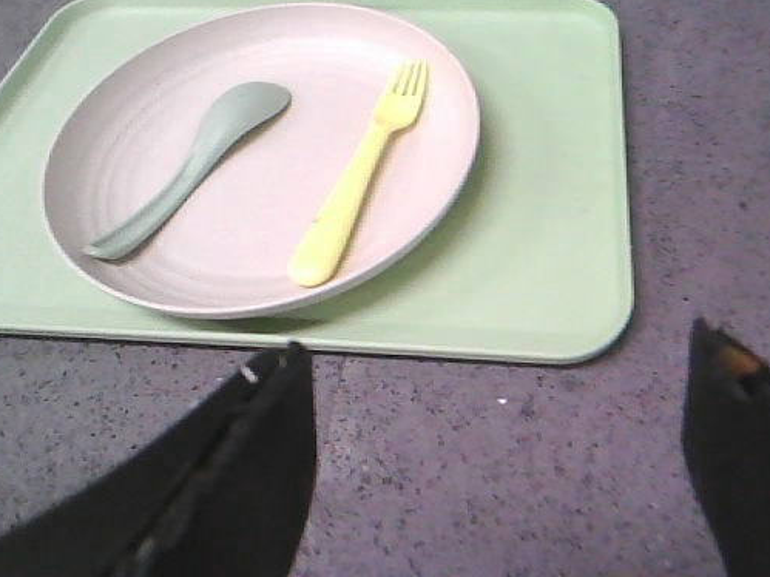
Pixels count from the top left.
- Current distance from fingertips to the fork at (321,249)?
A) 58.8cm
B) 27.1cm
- B
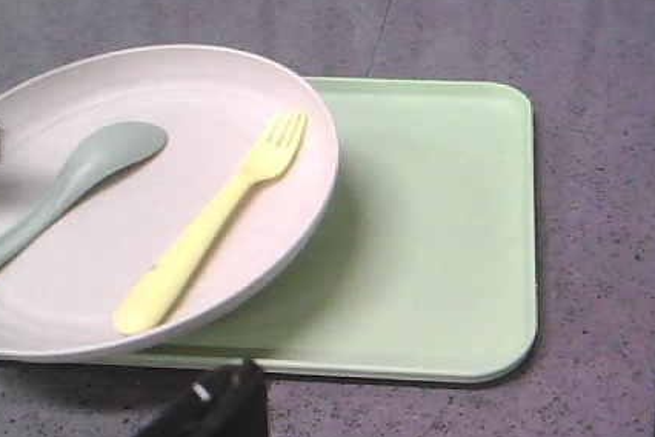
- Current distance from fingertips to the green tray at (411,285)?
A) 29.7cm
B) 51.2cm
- A
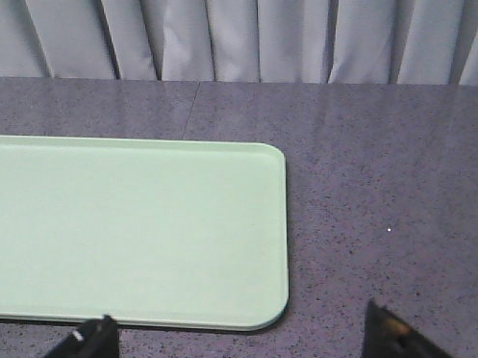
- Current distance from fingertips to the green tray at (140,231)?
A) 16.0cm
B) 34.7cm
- B
